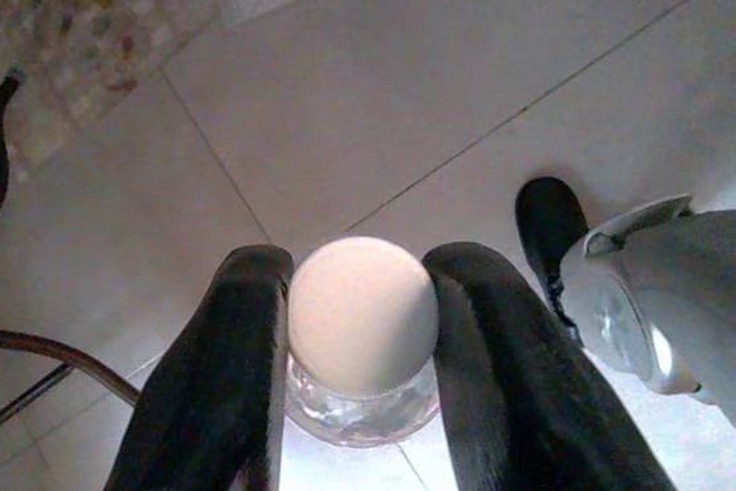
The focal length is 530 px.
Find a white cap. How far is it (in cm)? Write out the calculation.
Pixel: (362, 297)
Endpoints: (363, 237), (363, 396)
Size in pixels = 396 − 237 = 159 px
Physical size ≈ 2.6 cm
Distance from the camera = focal length × physical size / size in pixels = 530 × 2.6 / 159 = 8.7 cm
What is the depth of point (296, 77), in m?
0.68
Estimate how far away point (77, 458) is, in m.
0.86
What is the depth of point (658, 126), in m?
0.56
